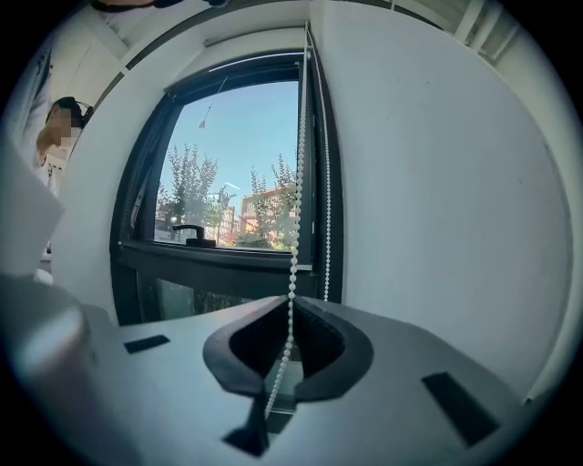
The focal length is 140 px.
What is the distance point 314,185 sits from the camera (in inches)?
10.89

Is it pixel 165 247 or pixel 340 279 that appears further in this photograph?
pixel 165 247

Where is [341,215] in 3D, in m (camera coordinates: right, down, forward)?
(0.082, -0.027, 0.224)

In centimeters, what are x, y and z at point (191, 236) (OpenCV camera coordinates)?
(-32.8, 1.6, 39.0)

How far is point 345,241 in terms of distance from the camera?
0.21 metres

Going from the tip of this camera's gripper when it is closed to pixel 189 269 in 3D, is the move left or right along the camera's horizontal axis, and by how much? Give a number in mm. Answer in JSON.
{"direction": "left", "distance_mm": 243}

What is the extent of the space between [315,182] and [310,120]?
17.8cm

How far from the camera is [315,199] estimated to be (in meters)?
0.27

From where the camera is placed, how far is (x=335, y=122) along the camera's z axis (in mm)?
246

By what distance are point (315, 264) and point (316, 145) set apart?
26.6cm

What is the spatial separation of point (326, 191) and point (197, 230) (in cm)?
39.9

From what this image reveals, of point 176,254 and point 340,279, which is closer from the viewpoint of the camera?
point 340,279

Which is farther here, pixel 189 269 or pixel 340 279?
pixel 189 269

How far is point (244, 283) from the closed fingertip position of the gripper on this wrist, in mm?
199

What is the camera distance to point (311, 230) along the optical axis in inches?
10.36

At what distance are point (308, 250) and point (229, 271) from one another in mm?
176

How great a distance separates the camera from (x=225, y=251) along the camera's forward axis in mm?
286

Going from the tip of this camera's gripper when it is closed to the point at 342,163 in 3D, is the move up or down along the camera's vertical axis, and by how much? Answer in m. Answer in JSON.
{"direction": "up", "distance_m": 0.177}

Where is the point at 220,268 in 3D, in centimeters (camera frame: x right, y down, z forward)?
(-15.8, 8.3, 27.8)

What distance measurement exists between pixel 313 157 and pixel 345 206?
0.471 feet

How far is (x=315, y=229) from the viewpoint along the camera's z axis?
268 mm

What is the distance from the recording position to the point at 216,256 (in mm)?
272

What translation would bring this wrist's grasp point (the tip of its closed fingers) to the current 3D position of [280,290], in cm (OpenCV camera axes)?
(-1.8, 6.8, 15.9)

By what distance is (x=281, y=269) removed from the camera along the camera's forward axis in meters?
0.26

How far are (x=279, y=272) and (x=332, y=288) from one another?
0.11m
